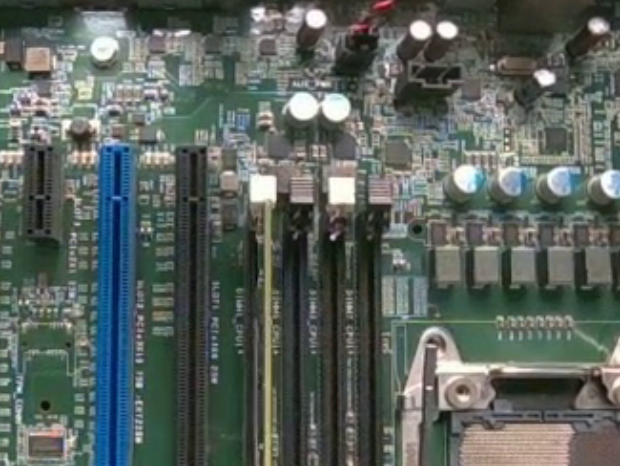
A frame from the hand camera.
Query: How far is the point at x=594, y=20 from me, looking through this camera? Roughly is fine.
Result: Depth: 22 cm.
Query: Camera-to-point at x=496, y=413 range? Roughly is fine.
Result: Its depth is about 21 cm.
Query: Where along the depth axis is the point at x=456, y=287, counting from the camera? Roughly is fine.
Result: Its depth is about 22 cm.
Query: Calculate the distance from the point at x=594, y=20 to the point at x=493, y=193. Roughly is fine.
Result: They're about 6 cm apart.
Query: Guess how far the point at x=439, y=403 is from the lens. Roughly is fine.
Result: It's 21 cm away.
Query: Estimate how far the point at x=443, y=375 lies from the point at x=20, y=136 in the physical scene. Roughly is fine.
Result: approx 13 cm
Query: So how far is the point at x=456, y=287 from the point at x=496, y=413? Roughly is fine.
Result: Looks like 4 cm.
